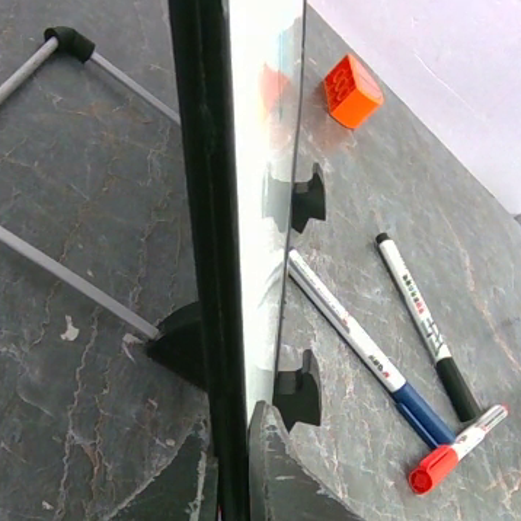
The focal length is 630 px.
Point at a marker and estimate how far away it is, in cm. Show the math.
Location: (454, 384)
Edge pixels: (378, 236), (473, 419)
Apparent size = √((473 - 378)² + (419 - 236)²) = 206 px
True size ≈ 13.7 cm
Depth = focal length × true size / apparent size = 630 × 13.7 / 206 = 41.9 cm
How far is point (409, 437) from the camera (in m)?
0.33
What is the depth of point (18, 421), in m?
0.19
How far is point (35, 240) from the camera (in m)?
0.23
